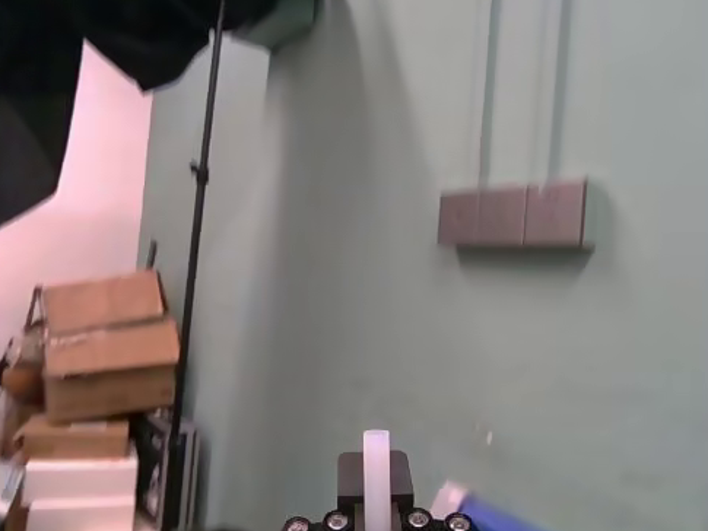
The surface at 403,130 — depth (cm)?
About 108.9 centimeters.

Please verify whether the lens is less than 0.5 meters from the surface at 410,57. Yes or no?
No.

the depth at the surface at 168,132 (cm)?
About 232.6 centimeters.

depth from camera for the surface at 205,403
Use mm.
About 1755 millimeters.

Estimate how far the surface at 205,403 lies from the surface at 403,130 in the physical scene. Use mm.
About 1100 millimeters.

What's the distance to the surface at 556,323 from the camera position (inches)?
About 30.9 inches.

